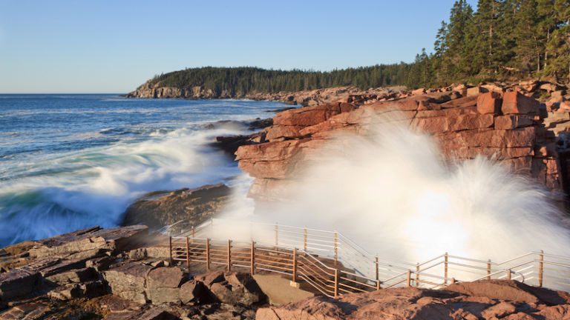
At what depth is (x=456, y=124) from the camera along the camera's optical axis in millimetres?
15406

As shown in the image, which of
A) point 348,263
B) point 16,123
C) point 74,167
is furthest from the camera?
point 16,123

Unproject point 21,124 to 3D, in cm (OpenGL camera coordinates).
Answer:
(-5589, 765, -7156)

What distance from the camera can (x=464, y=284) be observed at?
7520mm

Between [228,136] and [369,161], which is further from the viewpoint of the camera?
[228,136]

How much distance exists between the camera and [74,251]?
14.3m

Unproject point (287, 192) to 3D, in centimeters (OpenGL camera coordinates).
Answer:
(15, -181, -1894)

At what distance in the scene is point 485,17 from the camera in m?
63.9

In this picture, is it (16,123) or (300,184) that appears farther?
(16,123)

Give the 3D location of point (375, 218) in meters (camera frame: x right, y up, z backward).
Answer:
(4.36, -2.85, -16.28)

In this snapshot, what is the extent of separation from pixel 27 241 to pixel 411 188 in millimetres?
19119

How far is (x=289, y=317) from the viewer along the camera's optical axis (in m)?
5.92

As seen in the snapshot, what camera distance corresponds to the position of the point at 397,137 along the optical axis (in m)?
16.5

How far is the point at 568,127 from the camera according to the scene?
23.6 m

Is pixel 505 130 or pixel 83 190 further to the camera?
pixel 83 190

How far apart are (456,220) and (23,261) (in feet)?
61.2

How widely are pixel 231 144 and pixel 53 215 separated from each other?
2306 centimetres

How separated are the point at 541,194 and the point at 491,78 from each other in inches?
1826

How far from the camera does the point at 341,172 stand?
17.9 metres

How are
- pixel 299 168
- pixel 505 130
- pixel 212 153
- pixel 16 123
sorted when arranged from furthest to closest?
pixel 16 123, pixel 212 153, pixel 299 168, pixel 505 130

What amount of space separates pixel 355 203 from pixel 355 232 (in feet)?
7.50

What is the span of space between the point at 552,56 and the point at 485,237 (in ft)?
170

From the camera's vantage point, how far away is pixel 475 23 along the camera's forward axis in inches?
2589
